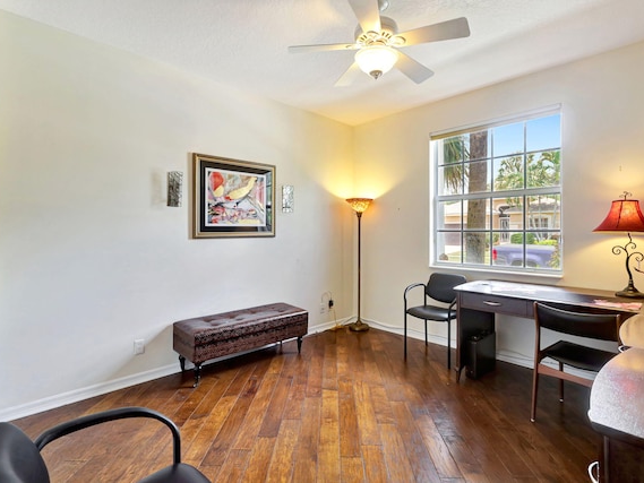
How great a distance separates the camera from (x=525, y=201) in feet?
10.5

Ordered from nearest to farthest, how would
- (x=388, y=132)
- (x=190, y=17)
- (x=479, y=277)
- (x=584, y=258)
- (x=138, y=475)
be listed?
(x=138, y=475) < (x=190, y=17) < (x=584, y=258) < (x=479, y=277) < (x=388, y=132)

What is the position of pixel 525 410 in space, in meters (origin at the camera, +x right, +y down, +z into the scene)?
(1.42, 1.17, 2.31)

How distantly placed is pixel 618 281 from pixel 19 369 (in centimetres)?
441

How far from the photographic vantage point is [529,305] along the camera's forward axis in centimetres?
242

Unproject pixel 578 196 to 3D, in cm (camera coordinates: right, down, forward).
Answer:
(217, -38, 278)

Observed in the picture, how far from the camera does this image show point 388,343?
3.76m

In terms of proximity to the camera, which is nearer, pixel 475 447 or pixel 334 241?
pixel 475 447

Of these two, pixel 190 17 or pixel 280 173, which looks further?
pixel 280 173

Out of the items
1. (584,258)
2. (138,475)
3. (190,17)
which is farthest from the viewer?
(584,258)

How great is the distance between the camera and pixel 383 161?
4237mm

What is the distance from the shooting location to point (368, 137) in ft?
14.5

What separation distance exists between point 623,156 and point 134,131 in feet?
12.8

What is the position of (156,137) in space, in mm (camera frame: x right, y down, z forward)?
(-1398, -884, 2883)

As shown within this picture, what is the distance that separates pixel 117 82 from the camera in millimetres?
2672

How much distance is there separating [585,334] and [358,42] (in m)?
2.23

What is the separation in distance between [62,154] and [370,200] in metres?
3.05

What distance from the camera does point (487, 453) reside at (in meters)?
1.88

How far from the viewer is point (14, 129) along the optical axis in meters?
2.26

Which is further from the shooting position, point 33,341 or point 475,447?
point 33,341

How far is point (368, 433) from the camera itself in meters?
2.08

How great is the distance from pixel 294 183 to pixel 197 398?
2384 millimetres

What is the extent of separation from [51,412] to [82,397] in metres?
0.19
